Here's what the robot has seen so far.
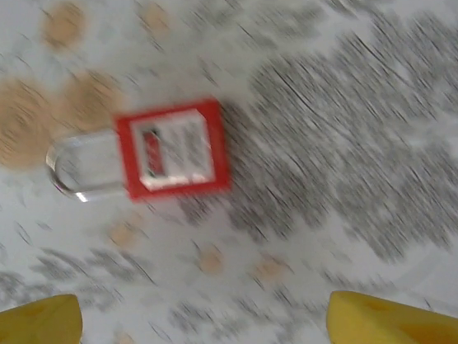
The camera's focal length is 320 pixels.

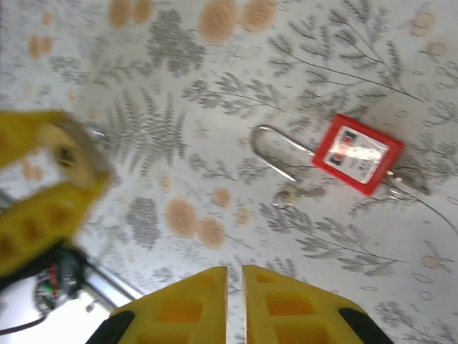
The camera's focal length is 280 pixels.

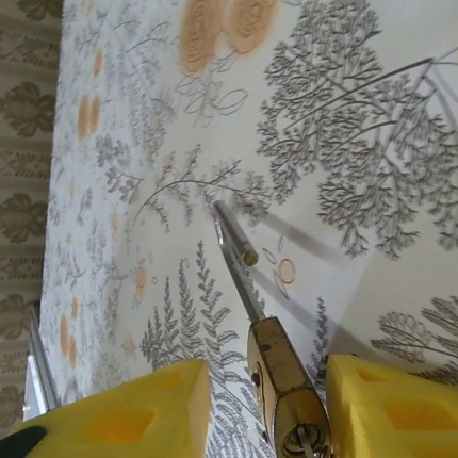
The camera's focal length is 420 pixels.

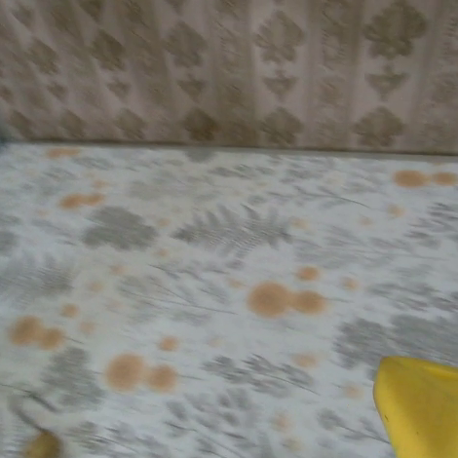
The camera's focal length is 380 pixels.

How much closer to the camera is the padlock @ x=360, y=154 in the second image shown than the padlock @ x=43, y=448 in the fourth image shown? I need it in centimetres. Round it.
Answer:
16 centimeters
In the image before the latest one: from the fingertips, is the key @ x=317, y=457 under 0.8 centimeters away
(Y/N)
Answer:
N
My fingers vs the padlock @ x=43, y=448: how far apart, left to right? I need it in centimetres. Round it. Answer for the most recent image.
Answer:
12 centimeters left
